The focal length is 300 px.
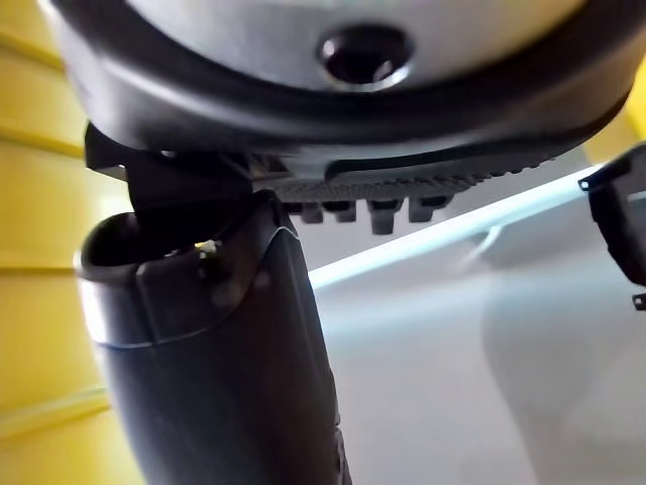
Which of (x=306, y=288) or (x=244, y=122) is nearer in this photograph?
(x=244, y=122)

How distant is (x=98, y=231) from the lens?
6.3 centimetres

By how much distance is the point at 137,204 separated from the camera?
66mm

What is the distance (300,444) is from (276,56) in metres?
0.082

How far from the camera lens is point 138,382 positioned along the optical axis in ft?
0.206

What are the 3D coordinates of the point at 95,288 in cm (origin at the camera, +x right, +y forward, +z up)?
(-4.2, 5.5, -0.7)

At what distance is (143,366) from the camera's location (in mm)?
61

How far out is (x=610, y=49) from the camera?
0.162ft

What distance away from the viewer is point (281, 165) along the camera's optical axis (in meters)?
0.068

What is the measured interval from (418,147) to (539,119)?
22 mm

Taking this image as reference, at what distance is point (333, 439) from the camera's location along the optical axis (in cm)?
8.6

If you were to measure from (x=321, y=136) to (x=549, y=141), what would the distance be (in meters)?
0.047

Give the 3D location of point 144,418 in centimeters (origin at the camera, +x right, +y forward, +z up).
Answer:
(-4.0, 6.6, -3.7)

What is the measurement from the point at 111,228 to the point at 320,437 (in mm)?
70

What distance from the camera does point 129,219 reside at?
0.212 feet

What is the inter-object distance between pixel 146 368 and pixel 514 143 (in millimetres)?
86

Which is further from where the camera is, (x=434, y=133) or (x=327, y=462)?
(x=327, y=462)

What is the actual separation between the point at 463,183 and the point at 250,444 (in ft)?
0.260

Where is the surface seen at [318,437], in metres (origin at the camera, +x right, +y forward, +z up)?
(-0.003, 0.078, -0.049)

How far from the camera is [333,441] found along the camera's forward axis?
0.086 m
